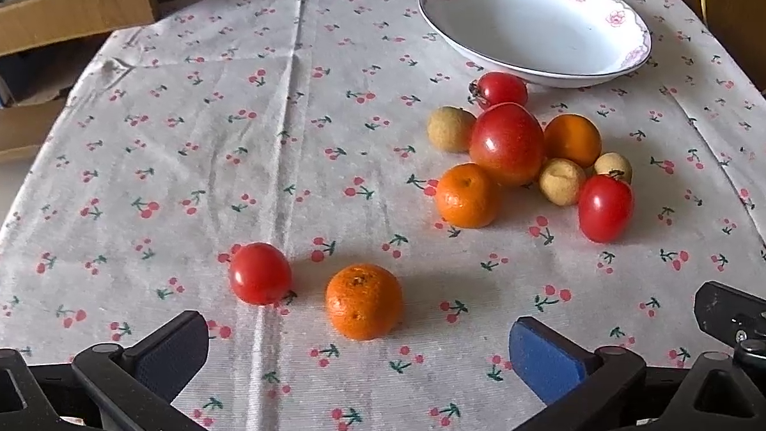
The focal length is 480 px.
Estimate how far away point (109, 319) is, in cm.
20.9
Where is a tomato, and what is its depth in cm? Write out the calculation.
Pixel: (260, 274)
Edge pixels: (228, 274), (292, 274)
Span in pixels = 292 − 228 = 64 px
Real span ≈ 2.9 cm
Depth = focal length × real span ÷ span in pixels = 480 × 2.9 ÷ 64 = 21.8 cm
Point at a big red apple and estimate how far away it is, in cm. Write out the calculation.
Pixel: (506, 142)
Edge pixels: (477, 117), (539, 169)
Span in pixels = √((539 − 477)² + (169 − 117)²) = 81 px
Real span ≈ 4.2 cm
Depth = focal length × real span ÷ span in pixels = 480 × 4.2 ÷ 81 = 24.9 cm
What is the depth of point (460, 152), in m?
0.268
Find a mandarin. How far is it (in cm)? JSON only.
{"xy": [363, 300], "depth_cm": 18.9}
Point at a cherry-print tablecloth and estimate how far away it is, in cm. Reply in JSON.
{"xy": [249, 135], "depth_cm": 29.1}
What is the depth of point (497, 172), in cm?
23.7
